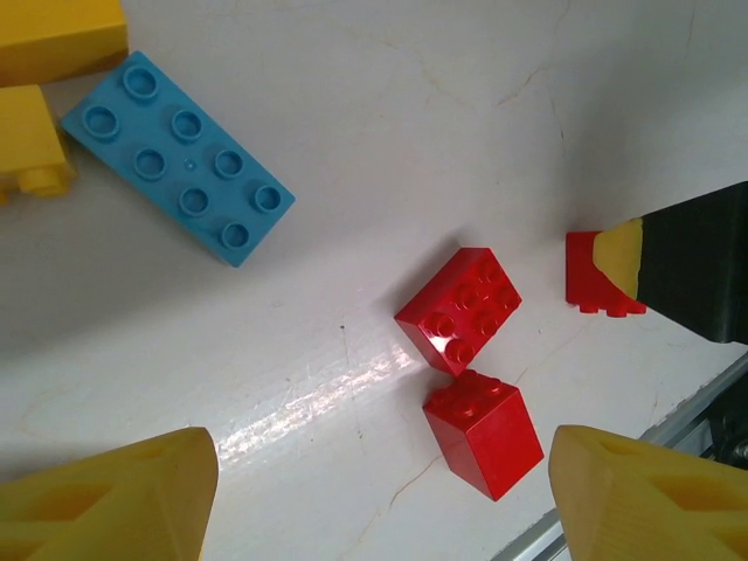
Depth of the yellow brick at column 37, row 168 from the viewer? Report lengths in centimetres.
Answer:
11 centimeters.
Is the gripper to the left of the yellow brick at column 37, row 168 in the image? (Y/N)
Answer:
N.
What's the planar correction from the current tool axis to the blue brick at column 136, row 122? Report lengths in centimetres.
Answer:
Left by 7 centimeters, then up by 6 centimeters.
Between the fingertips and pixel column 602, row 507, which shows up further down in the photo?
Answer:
Pixel column 602, row 507.
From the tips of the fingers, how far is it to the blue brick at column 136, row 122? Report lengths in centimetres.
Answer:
11 centimeters.
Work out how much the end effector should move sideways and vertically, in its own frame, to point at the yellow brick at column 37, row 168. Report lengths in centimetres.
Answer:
Left by 9 centimeters, then up by 5 centimeters.
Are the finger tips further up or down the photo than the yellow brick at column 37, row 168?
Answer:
Down.
